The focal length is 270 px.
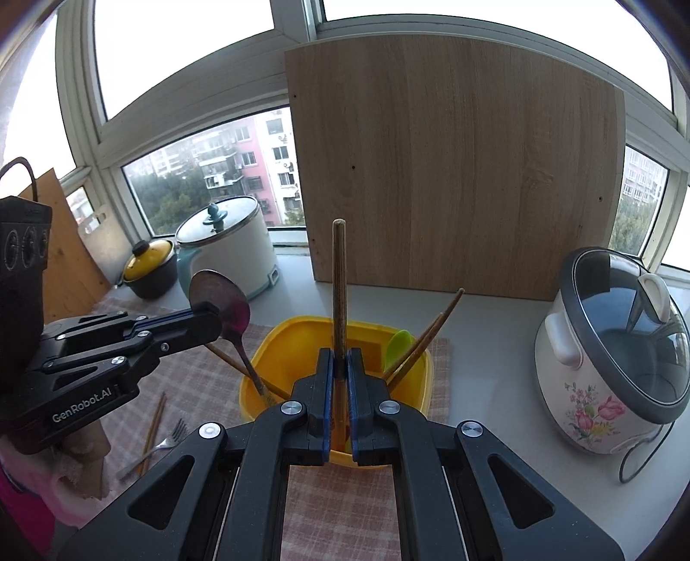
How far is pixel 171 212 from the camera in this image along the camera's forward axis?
0.67 metres

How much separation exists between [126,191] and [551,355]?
42.16 inches

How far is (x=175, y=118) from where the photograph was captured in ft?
1.28

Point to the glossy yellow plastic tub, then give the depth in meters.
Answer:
(268, 358), 0.227 meters

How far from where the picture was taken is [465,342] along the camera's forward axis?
35.6cm

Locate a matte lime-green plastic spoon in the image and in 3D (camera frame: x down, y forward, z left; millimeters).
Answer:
(398, 342), at (46, 215, -49)

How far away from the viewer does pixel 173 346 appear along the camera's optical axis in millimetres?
118

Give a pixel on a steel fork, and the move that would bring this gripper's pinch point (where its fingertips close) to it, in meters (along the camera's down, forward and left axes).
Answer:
[168, 442], offset (0.188, 0.147, 0.250)

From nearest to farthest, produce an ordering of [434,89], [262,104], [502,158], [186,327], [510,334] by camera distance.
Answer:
[186,327]
[434,89]
[502,158]
[510,334]
[262,104]

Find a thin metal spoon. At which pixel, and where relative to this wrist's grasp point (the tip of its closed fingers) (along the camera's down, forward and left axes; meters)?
[228,312], offset (-0.021, 0.018, 0.067)

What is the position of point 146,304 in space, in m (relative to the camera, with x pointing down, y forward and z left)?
(0.043, 0.516, 0.468)

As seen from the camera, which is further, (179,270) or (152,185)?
(152,185)

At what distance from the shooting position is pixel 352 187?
0.38 metres

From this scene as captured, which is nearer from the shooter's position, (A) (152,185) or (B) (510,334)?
(B) (510,334)

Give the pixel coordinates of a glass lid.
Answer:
[604, 367]

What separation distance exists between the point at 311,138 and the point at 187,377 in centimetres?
42.2

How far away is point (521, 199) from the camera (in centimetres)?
30.9

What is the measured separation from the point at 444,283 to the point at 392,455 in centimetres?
39.8

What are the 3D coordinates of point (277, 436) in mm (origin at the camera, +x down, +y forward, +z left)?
(43, 65, 18)

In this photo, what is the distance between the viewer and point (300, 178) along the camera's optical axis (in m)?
0.39

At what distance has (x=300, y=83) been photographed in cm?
30.2

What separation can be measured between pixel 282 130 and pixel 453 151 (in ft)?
1.09

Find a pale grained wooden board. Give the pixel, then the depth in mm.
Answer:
(453,164), 317 mm
